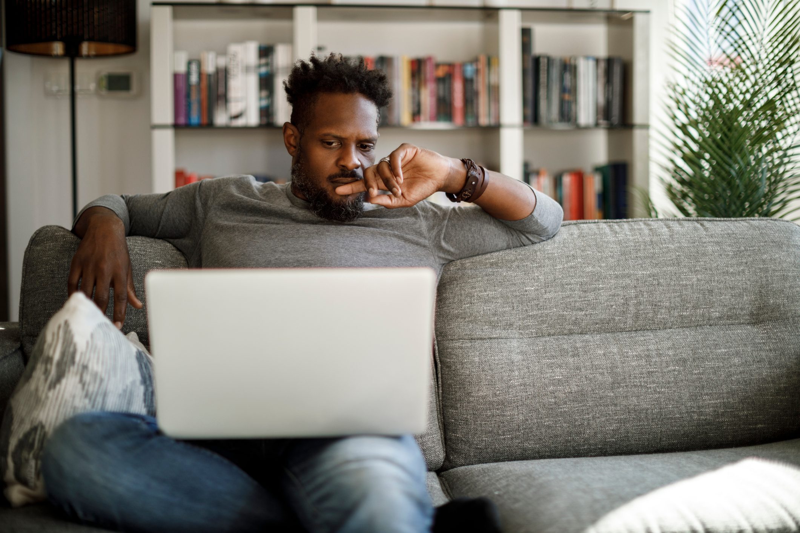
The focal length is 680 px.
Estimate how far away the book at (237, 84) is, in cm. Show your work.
Opposite edges: (235, 43), (236, 126)
Actual size ≈ 34.4 cm
Size in the image = sqrt((236 - 235)^2 + (126 - 43)^2) = 83 px
Depth = focal length * actual size / size in the image = 680 * 34.4 / 83 = 281.8 cm
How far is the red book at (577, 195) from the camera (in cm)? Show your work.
Opposite edges: (576, 170), (577, 219)
Actual size ≈ 22.2 cm
Size in the image = sqrt((577 - 576)^2 + (219 - 170)^2) = 49 px
Depth = focal length * actual size / size in the image = 680 * 22.2 / 49 = 308.1 cm
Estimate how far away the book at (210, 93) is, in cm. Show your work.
Opposite edges: (210, 51), (213, 124)
Actual size ≈ 30.7 cm
Size in the image = sqrt((213 - 210)^2 + (124 - 51)^2) = 73 px
Depth = focal length * actual size / size in the image = 680 * 30.7 / 73 = 286.0 cm
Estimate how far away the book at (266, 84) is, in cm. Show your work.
Opposite edges: (266, 44), (266, 124)
Actual size ≈ 33.4 cm
Size in the image = 124 - 44 = 80 px
Depth = focal length * actual size / size in the image = 680 * 33.4 / 80 = 283.9 cm
